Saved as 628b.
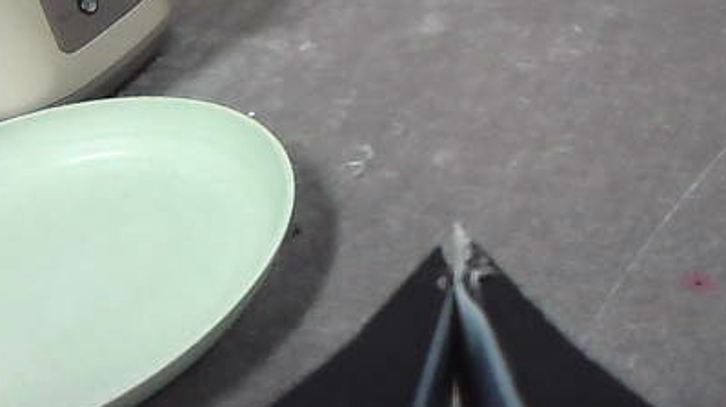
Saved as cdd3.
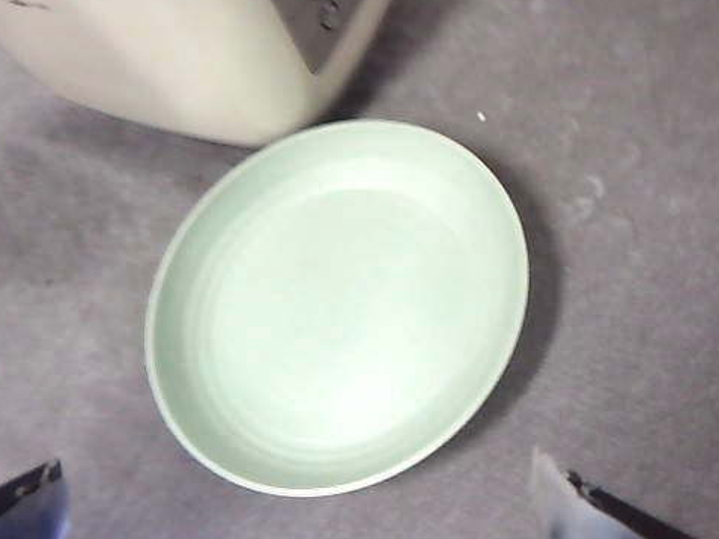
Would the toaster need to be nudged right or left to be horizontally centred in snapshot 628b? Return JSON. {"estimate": "right"}
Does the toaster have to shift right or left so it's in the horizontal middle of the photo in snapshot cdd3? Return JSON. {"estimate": "right"}
